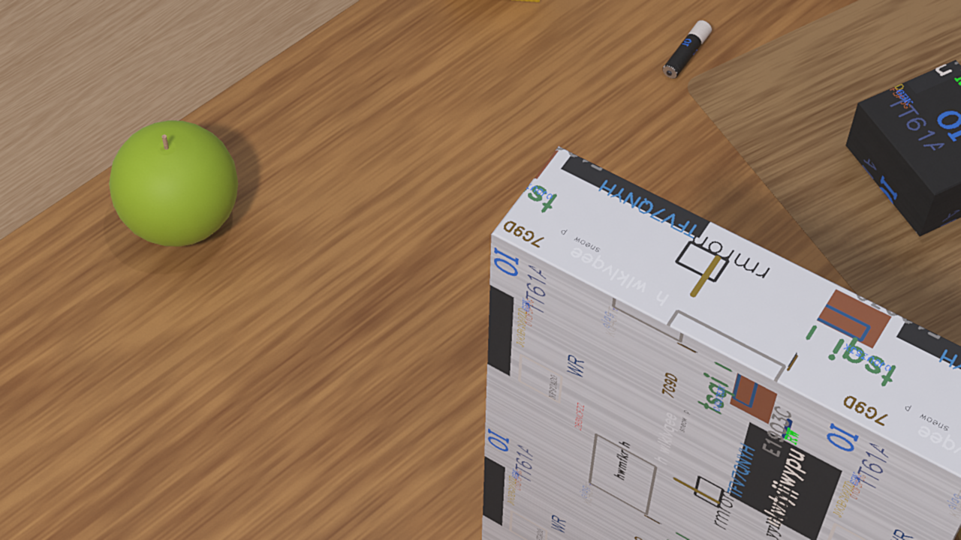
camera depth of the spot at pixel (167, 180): 39.8 in.
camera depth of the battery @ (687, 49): 44.7 in.
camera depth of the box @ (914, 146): 41.5 in.
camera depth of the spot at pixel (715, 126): 43.9 in.
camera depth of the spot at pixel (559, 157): 29.4 in.
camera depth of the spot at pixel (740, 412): 28.4 in.
